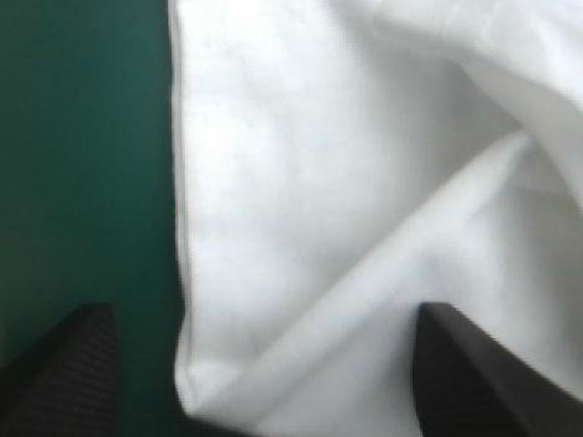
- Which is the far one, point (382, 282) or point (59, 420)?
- Point (382, 282).
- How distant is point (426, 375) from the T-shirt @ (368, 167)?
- 4.3 centimeters.
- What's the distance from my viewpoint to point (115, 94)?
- 12.4 centimeters.
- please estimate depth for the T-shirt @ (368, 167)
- 12.9 centimeters.
